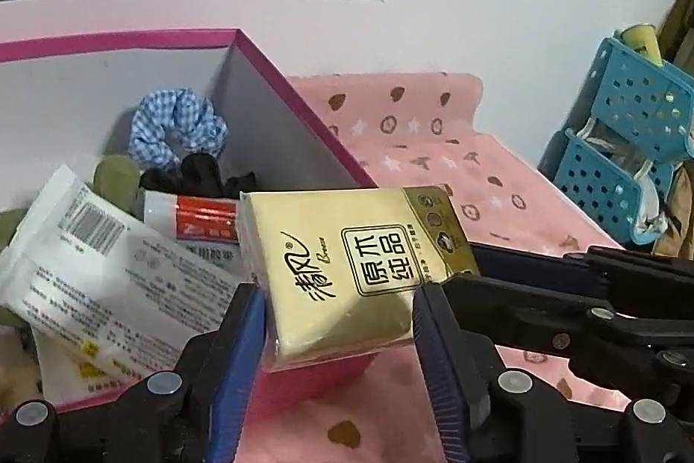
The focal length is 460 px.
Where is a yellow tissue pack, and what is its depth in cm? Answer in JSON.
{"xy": [348, 266], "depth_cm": 12.3}
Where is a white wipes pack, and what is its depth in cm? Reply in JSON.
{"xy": [101, 273], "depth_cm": 19.6}
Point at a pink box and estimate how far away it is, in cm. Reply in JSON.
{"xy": [42, 51], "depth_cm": 25.6}
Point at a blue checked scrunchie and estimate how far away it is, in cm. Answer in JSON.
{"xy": [180, 128], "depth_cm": 30.9}
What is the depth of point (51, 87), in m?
0.277
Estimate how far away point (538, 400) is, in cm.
6.8
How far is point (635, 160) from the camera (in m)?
0.801
